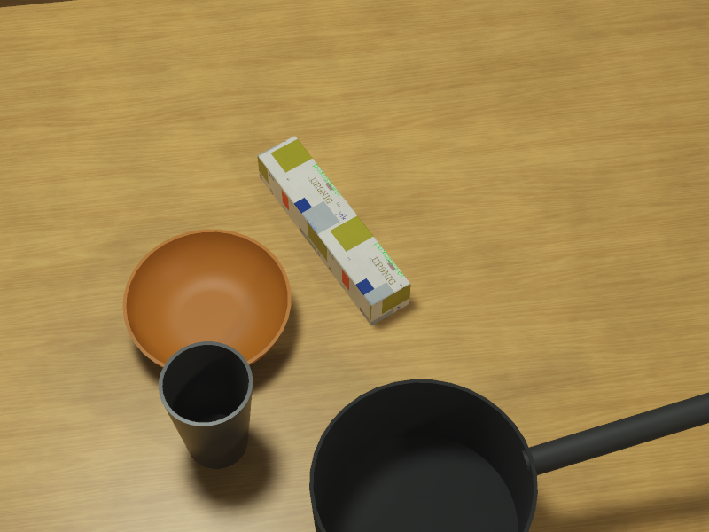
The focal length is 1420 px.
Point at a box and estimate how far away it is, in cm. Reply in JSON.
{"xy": [334, 230], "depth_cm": 123.6}
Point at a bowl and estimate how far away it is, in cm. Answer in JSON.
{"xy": [206, 295], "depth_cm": 124.1}
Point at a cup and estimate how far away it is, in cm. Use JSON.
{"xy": [209, 396], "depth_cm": 115.9}
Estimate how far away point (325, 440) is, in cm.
107.8
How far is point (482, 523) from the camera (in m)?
1.132
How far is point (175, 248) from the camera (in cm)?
123.6
